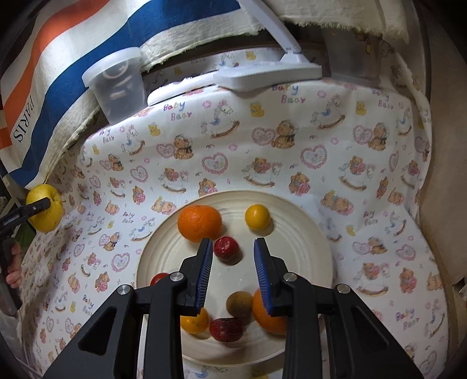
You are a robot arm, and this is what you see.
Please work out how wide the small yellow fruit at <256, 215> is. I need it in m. 0.027 meters
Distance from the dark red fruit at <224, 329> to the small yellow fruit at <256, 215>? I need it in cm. 11.9 centimeters
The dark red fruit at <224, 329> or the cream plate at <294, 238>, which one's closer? the dark red fruit
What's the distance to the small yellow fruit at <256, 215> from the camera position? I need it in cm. 19.0 centimeters
